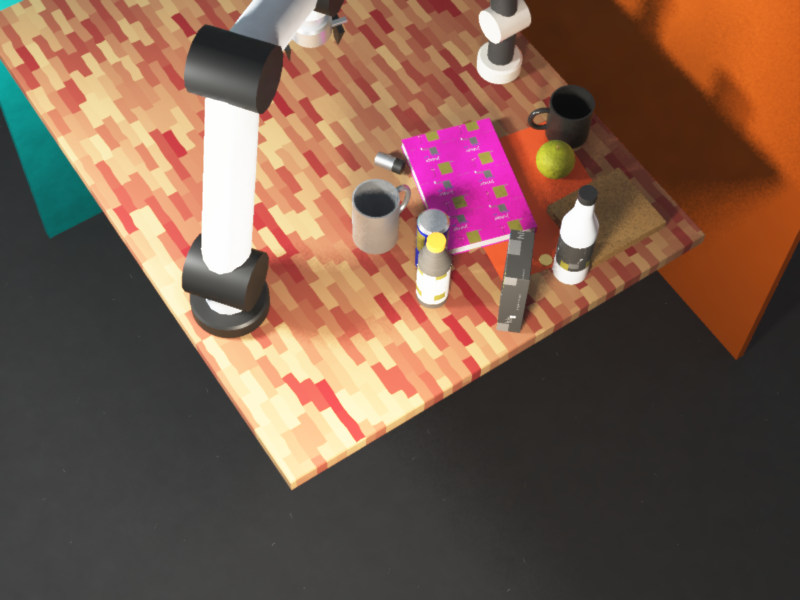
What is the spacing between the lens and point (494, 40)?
8.304 ft

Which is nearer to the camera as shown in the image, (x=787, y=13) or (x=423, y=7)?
(x=787, y=13)

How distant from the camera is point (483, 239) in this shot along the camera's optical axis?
2.433 m

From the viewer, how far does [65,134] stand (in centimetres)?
255.1

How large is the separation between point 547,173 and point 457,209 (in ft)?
0.570

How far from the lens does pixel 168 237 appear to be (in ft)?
8.026

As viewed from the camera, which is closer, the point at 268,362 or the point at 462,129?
the point at 268,362

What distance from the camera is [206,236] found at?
2.206m

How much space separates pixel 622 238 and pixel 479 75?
438mm

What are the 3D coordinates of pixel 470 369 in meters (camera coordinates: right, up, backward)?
(0.116, -0.114, -2.330)

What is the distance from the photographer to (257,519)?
2.989 metres

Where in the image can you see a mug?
(377, 205)

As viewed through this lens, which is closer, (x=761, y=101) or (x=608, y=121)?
(x=761, y=101)

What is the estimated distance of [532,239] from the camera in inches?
88.84

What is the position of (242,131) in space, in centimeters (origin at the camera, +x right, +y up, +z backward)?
(-22.7, 24.3, -205.1)

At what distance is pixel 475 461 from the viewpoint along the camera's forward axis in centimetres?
306.5

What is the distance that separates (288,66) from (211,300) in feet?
1.859

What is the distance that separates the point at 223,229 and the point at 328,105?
0.507 meters
